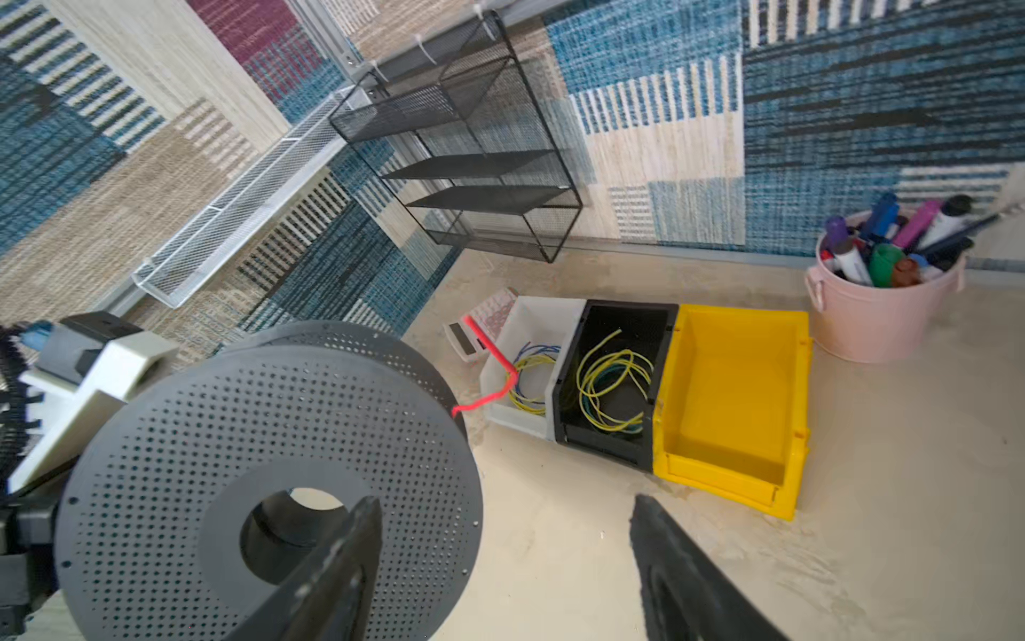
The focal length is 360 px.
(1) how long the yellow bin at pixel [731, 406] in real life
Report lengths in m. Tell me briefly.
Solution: It measures roughly 0.181 m.
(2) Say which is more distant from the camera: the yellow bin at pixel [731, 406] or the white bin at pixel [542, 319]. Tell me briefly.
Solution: The white bin is deeper.
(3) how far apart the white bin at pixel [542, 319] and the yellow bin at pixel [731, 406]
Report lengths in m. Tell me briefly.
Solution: It's about 0.274 m.
